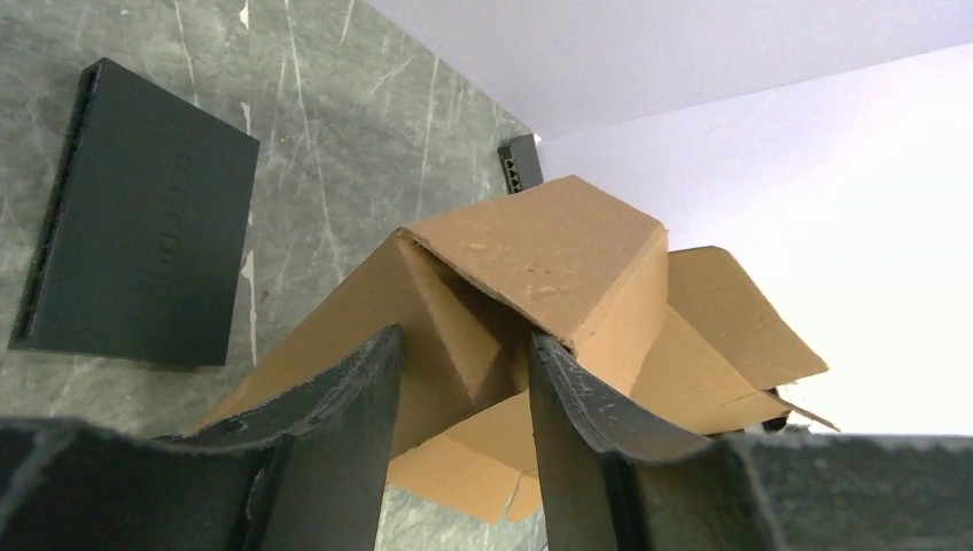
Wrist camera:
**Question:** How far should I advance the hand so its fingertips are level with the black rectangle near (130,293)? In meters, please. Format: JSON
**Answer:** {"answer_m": 0.081}

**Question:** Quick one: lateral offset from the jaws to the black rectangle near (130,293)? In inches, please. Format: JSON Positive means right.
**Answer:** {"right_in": -7.4}

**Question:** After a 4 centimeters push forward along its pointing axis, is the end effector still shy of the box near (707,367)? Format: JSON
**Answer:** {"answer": true}

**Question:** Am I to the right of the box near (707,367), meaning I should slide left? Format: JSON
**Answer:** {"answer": false}

